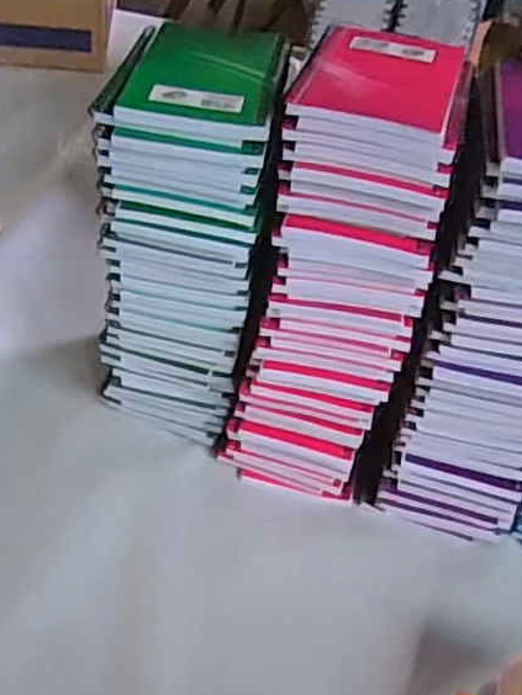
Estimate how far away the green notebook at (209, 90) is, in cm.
45.0
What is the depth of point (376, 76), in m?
0.430
